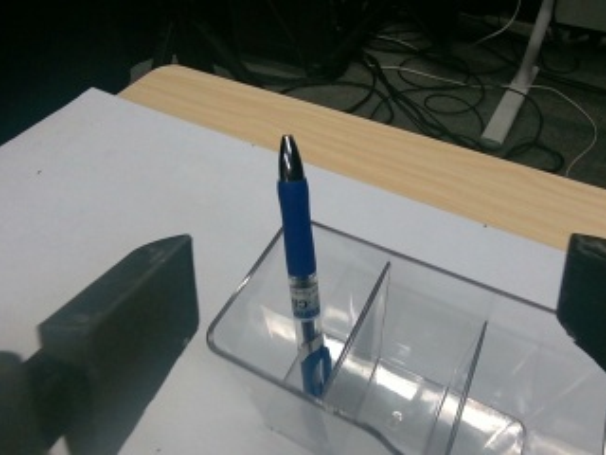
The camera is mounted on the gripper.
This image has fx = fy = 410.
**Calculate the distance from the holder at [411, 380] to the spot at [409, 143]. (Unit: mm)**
224 millimeters

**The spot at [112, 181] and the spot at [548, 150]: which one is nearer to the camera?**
the spot at [112, 181]

